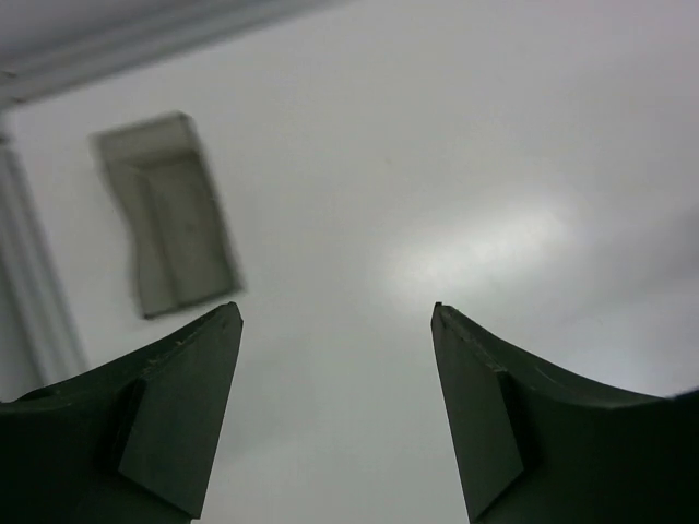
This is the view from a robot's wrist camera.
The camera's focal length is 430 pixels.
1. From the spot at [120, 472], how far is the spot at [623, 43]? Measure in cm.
57.2 cm
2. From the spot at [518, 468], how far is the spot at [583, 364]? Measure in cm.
39.7 cm
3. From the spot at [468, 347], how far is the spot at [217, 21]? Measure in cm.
45.1 cm
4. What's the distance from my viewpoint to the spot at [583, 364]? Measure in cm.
41.5 cm
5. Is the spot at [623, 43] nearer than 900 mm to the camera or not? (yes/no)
yes
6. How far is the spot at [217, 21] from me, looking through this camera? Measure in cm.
43.0 cm
